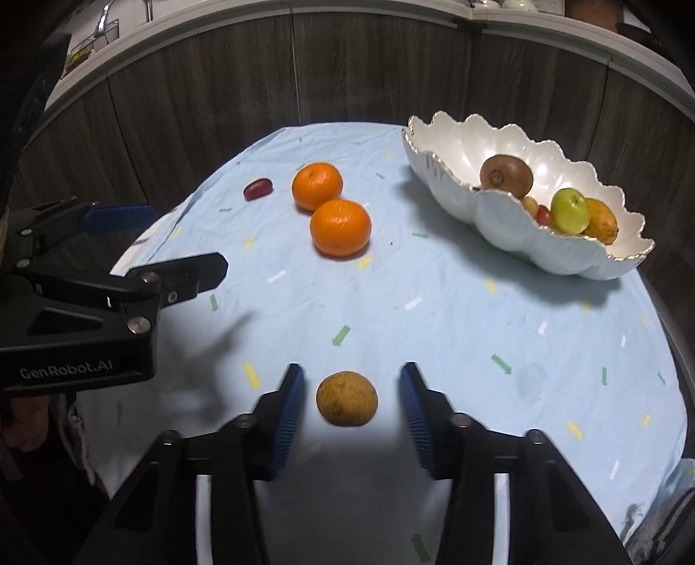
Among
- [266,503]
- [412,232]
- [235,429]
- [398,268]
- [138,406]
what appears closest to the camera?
[235,429]

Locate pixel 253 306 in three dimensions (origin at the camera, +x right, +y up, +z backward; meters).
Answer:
(-0.065, -0.005, -0.170)

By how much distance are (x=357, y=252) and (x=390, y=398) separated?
4.50 inches

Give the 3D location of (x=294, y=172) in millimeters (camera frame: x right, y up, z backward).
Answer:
(-68, 152, -292)

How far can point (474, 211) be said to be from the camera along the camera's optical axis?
0.166 metres

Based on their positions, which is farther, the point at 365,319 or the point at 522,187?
the point at 522,187

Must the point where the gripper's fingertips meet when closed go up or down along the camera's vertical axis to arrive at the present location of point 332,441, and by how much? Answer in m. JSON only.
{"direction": "down", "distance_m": 0.032}

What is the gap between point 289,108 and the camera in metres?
0.456

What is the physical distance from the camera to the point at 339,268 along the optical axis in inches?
7.52

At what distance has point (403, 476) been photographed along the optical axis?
103 mm

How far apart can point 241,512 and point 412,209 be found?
0.253m

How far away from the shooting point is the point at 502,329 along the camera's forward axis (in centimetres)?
15.4

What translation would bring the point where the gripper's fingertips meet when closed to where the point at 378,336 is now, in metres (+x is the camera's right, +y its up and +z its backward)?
(0.015, 0.015, -0.026)

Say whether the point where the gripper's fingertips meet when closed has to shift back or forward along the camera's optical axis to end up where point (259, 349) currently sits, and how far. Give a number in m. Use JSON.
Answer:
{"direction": "forward", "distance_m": 0.020}

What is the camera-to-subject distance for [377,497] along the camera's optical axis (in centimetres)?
9.7

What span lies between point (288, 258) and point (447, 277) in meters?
0.119

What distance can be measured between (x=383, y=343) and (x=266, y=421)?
87 mm

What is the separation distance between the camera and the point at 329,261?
196mm

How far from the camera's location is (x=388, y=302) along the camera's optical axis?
0.171 m

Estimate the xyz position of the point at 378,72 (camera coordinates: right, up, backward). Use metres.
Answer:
(0.060, 0.509, -0.439)

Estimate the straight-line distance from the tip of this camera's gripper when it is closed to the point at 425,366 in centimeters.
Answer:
4.2

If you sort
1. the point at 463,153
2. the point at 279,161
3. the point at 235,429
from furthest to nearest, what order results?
1. the point at 279,161
2. the point at 463,153
3. the point at 235,429

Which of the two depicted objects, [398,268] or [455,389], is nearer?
[455,389]

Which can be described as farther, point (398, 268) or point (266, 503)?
point (398, 268)

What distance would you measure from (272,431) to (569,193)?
0.305m

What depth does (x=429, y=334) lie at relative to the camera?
155 millimetres

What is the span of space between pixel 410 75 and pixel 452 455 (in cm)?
70.6
